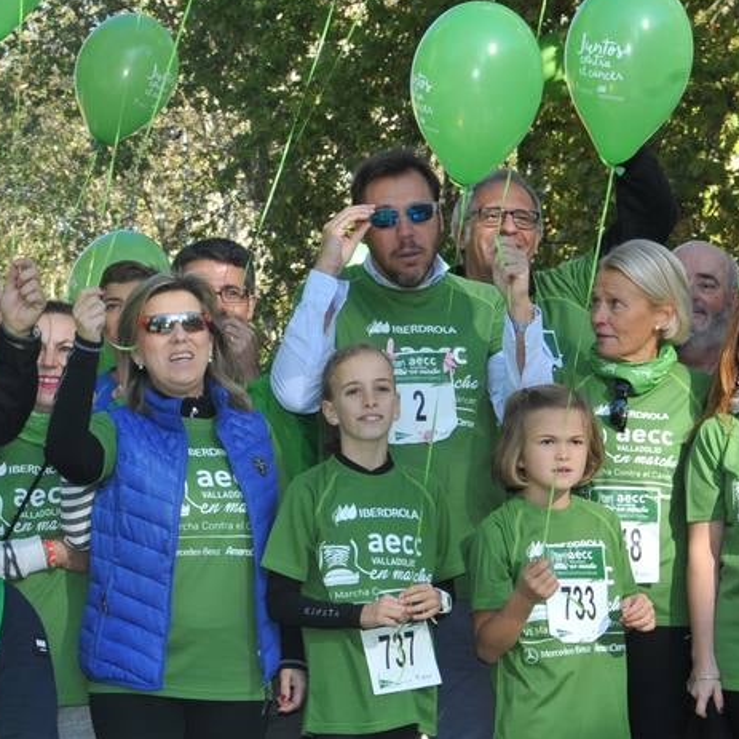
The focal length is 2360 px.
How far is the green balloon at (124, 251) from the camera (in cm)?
736.3
